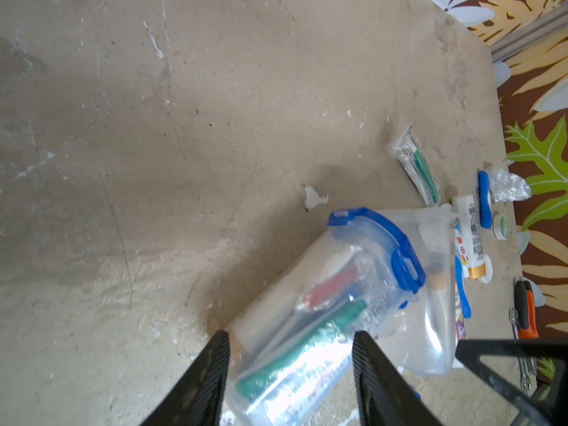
the wrapped green toothbrush at column 417, row 169 left or right of hand	right
end effector approach distance the wrapped green toothbrush at column 417, row 169 (inches)	9
